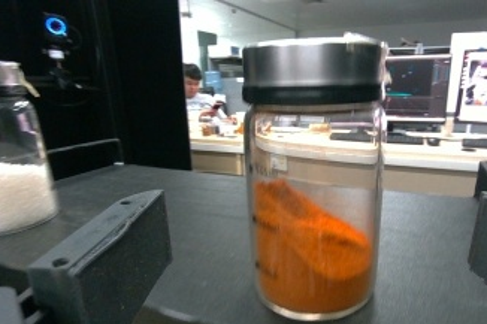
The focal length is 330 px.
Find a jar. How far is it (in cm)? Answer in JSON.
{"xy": [14, 188], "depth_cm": 20.2}
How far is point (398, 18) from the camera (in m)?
4.270
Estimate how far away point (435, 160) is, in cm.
134.7
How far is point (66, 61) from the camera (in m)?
1.220
